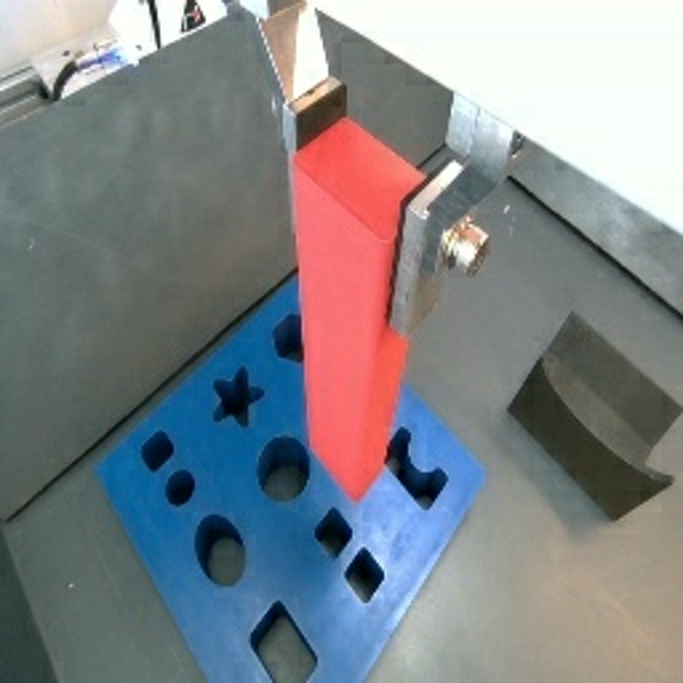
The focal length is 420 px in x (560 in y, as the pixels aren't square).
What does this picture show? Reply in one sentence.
A gripper holds a long red block above a blue board with variously shaped holes cut into it.

how far the point at (617, 414) from the blue board near (294, 521)
Tell me briefly.
Around 13.4 inches, point to point.

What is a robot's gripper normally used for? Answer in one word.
Grasping

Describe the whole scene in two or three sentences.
Two metal gripper fingers hold a long red block over a blue board with cut-out holes, including a star and ovals. The board lies on a grey surface with grey walls around it. A dark block with a curved hollow sits on the surface to the right.

Depth-wise, how much farther is the point at (542, 158) than the blue board near (294, 521)? Tell me briefly.
The point at (542, 158) sits 9.6 inches further back.

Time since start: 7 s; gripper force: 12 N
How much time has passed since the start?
7 seconds have passed since the start.

Of the two, the point at (617, 414) and the point at (548, 617), which is closest to the camera? Tell me briefly.
The point at (548, 617) is the nearer one.

